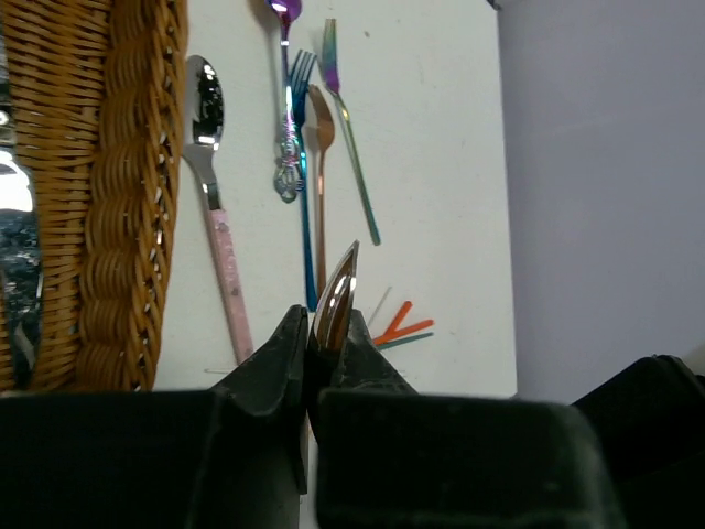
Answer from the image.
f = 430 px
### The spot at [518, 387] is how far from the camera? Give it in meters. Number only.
0.805

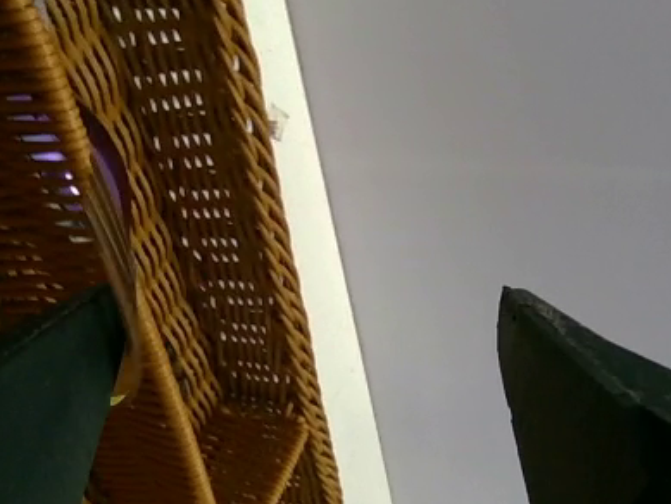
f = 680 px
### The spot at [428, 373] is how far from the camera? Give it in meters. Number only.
0.668

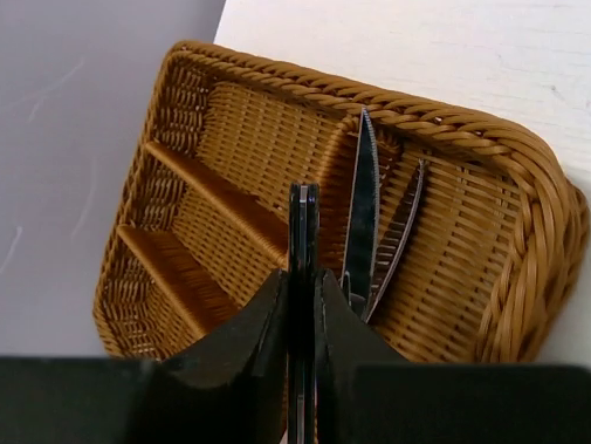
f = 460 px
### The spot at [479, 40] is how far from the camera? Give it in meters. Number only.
0.248

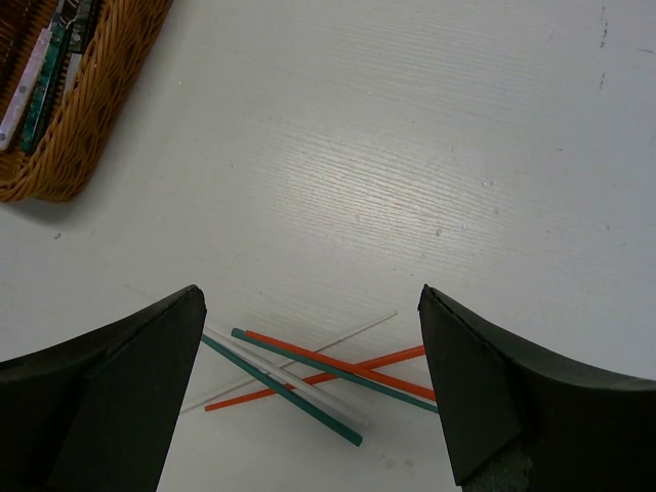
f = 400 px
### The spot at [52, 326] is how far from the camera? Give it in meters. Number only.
0.354

